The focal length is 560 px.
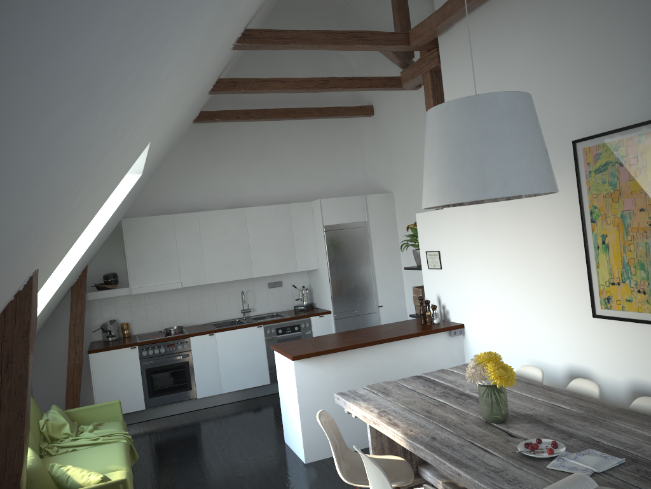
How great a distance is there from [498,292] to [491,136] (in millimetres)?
2318

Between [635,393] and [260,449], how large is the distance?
3176 mm

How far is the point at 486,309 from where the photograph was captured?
4895 mm

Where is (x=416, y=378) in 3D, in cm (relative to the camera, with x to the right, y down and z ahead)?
(65, 96, 404)

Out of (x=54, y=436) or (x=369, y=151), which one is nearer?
(x=54, y=436)

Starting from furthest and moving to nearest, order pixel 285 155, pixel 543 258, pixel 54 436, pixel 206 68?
pixel 285 155, pixel 54 436, pixel 543 258, pixel 206 68

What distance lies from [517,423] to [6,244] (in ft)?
8.24

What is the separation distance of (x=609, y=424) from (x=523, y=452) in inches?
22.9

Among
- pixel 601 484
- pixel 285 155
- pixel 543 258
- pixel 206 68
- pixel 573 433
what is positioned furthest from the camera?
pixel 285 155

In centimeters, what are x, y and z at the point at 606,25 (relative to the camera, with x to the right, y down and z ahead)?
(171, -133, 343)

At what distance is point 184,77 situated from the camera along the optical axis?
9.42ft

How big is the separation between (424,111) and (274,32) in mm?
2559

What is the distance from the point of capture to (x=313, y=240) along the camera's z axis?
24.7 ft

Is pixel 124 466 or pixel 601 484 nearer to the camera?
pixel 601 484

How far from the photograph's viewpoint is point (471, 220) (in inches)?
195

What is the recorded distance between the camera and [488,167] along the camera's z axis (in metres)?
2.66

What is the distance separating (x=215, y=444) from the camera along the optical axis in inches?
215

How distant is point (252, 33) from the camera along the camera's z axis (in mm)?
4598

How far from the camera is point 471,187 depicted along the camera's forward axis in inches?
106

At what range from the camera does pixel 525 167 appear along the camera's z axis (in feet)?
8.75

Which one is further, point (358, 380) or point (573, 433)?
point (358, 380)

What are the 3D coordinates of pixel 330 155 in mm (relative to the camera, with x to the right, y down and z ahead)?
(78, -1281, 8142)

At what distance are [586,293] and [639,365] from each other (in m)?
0.56
